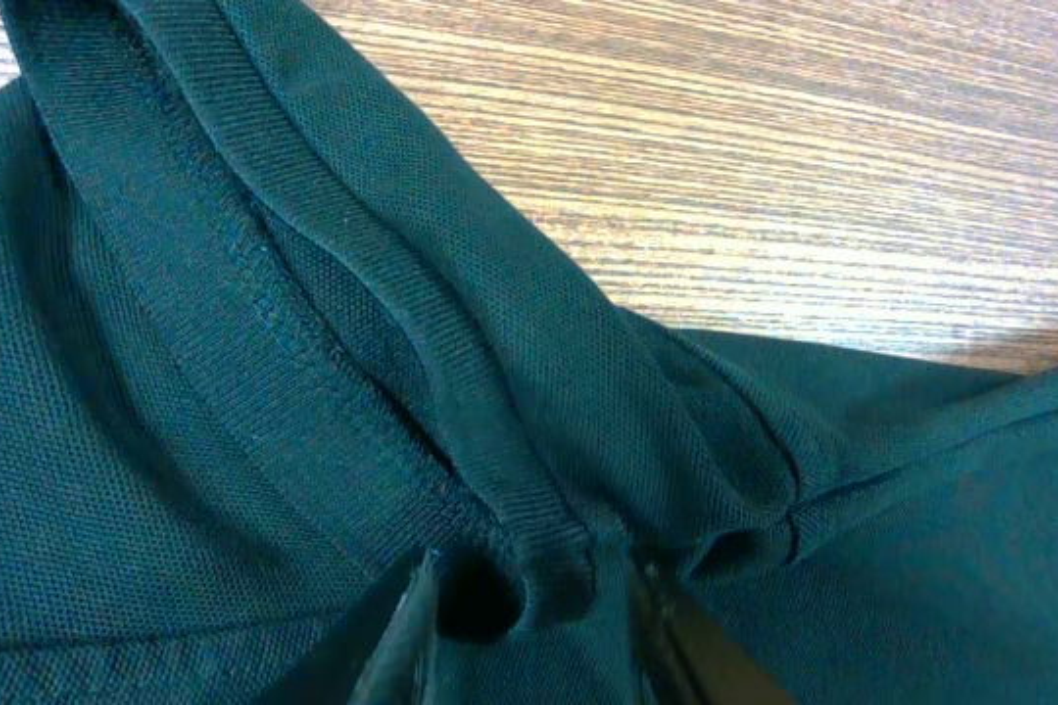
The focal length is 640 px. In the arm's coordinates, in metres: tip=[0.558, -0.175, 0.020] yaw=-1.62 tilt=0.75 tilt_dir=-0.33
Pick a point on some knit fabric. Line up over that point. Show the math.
Knit fabric: at (281, 375)
Where the gripper would land: (519, 574)
Error right in the image ≈ -0.041 m
Error up in the image ≈ 0.031 m
Image right, in the arm's axes = (cos(yaw), sin(yaw)) = (cos(-1.62), sin(-1.62)) = (-0.049, -0.999)
Image up, in the arm's axes = (-sin(yaw), cos(yaw)) = (0.999, -0.049)
Move = error right * image right + error up * image up = -0.041 * (-0.049, -0.999) + 0.031 * (0.999, -0.049) = (0.033, 0.039) m
Target = tip + move = (0.558, -0.175) + (0.033, 0.039) = (0.591, -0.136) m
Distance to move = sqrt(0.033^2 + 0.039^2) = 0.051 m
Lined up before the move (within 0.02 m)? 0.051 >= 0.02, so no
